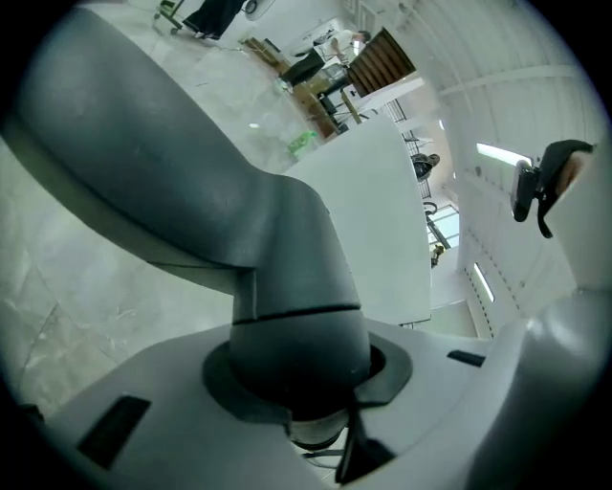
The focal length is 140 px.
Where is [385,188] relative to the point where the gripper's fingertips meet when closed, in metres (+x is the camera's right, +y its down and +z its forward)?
(0.289, -0.254, 0.363)

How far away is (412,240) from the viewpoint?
0.567 metres

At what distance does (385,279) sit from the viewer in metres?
0.760

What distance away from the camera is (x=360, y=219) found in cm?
58.1

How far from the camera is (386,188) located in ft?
1.550

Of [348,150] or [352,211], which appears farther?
[352,211]

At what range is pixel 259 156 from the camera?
2.327ft

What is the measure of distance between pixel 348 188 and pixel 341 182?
33mm

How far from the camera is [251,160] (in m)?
0.642

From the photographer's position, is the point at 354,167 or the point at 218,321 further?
the point at 354,167

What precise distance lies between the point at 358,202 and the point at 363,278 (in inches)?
18.24

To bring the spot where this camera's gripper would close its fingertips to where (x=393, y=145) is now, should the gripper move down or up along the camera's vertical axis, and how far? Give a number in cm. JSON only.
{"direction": "up", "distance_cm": 37.2}

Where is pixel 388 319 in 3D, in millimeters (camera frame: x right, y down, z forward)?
(709, 649, 1045)

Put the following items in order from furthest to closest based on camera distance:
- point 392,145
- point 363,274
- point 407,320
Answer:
point 407,320 > point 363,274 > point 392,145

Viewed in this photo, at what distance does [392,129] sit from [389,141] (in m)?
0.039

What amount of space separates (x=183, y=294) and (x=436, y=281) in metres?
6.119

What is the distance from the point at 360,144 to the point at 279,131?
93.9cm

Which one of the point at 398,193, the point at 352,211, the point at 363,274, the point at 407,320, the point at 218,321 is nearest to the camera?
the point at 218,321

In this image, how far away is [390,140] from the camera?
373mm

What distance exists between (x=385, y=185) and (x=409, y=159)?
124 millimetres

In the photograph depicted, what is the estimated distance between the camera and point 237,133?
0.609 m

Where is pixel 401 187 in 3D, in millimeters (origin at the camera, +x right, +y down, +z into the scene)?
(350, -203, 452)

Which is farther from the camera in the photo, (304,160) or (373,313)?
(373,313)

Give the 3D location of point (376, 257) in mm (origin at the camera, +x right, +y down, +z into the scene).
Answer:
(358, 77, 682)

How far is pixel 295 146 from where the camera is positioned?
1.052m

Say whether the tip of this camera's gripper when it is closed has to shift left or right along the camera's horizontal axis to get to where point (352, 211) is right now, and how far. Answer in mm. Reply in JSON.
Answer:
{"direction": "right", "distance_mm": 187}

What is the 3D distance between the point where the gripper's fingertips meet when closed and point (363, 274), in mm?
753
